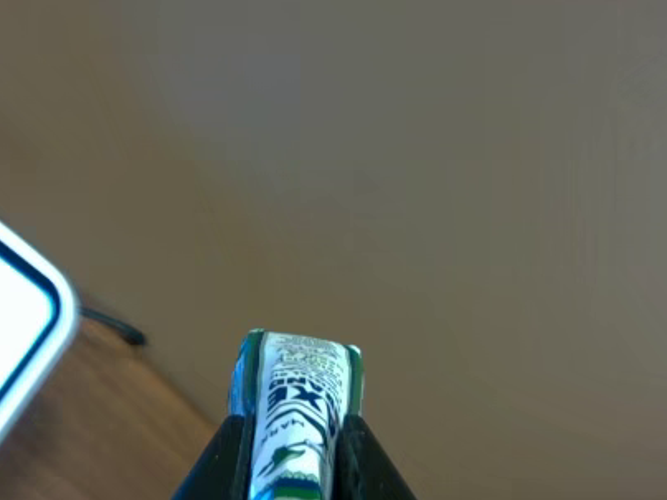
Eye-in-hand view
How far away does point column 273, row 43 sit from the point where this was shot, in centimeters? Point column 273, row 43 sits about 24.9 centimeters away.
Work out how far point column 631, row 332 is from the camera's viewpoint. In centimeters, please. Roughly 32.1 centimeters from the viewpoint.
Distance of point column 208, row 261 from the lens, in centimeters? Close to 32.2 centimeters.
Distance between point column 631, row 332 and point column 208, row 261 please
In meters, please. I'd say 0.251 meters.
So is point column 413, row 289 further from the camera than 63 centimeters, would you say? nope
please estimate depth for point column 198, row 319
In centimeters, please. Around 34.8 centimeters.
